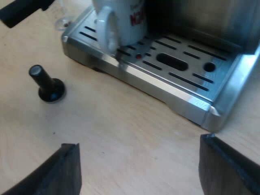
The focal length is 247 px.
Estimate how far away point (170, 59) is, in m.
0.412
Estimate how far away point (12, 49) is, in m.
0.541
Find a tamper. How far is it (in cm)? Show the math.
Pixel: (46, 85)
Edges: (29, 73), (61, 97)
Span in pixels = √((61 − 29)² + (97 − 73)²) = 40 px
True span ≈ 7.2 cm
Depth = focal length × true span / span in pixels = 247 × 7.2 / 40 = 44.5 cm
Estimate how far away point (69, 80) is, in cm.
48.1
